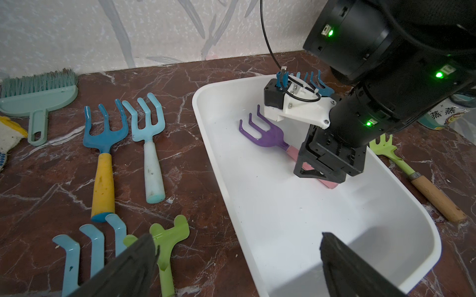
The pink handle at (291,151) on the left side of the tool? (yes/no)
no

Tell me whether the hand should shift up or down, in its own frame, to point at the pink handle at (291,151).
Move the gripper down.

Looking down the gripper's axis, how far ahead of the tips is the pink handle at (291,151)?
0.216 meters in the pointing direction.

